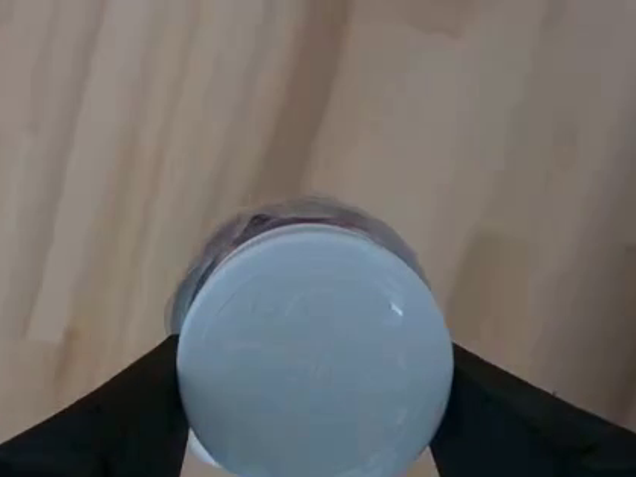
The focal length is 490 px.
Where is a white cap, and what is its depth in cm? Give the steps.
Position in the image: (316, 354)
Endpoints: (200, 292), (430, 438)
Span in pixels = √((430 − 200)² + (438 − 292)²) = 272 px
Physical span ≈ 4.9 cm
Distance from the camera = focal length × physical span / span in pixels = 490 × 4.9 / 272 = 8.8 cm
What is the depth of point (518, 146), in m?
0.301
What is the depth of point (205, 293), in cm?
8.4
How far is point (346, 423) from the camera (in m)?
0.086
